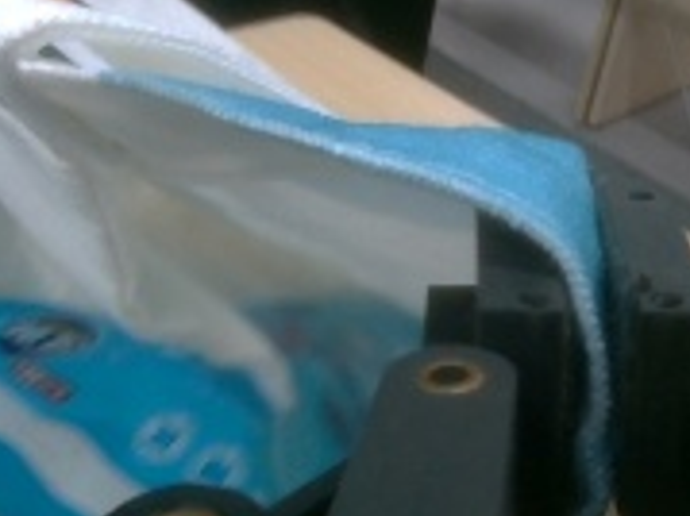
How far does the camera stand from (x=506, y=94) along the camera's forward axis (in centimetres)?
205.3

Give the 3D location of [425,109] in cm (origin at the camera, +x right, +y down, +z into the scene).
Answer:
(6.9, -12.4, 69.4)

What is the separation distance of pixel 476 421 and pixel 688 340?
23mm

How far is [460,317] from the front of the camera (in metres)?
0.09

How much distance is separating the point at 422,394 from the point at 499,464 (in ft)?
0.04

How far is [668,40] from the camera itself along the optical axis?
1.98m

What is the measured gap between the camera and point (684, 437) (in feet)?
0.25

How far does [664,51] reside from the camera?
78.83 inches

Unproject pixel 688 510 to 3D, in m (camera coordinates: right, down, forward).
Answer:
(0.033, 0.024, 0.078)

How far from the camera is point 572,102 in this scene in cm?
204.7

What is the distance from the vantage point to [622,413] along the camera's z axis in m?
0.08

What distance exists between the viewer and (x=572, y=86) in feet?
6.90

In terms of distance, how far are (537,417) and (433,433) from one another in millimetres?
21
